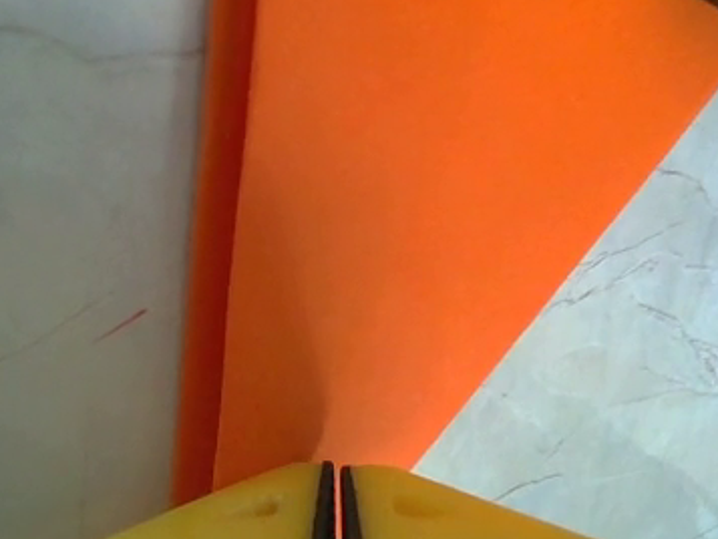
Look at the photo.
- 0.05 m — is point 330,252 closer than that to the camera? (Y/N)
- N
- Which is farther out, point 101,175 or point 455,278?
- point 455,278
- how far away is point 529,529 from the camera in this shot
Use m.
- 0.075 m
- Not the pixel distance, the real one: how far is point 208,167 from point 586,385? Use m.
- 0.091 m
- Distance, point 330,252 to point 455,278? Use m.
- 0.023 m
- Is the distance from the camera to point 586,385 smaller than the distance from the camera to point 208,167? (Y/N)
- N
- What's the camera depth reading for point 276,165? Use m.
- 0.083 m
